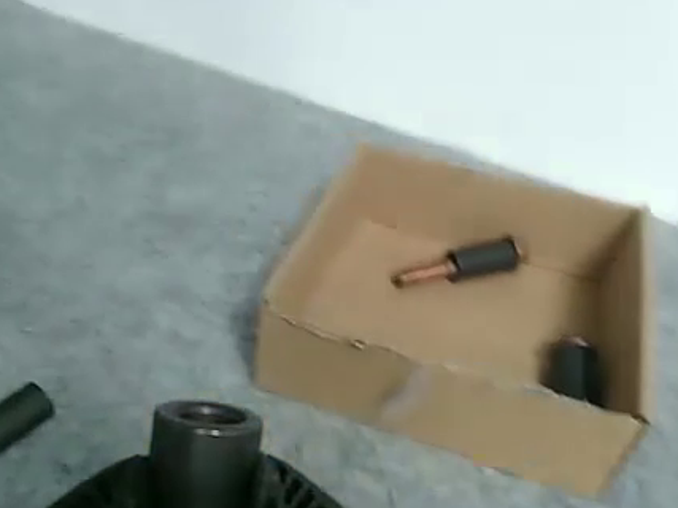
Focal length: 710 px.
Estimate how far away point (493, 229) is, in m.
0.390
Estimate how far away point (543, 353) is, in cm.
34.5
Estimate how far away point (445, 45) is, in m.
0.459
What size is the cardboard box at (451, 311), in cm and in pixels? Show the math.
True size ≈ 14.9 cm
Opposite edges: (279, 268), (650, 361)
Size in the image = √((650 - 279)² + (361 - 268)²) = 382 px
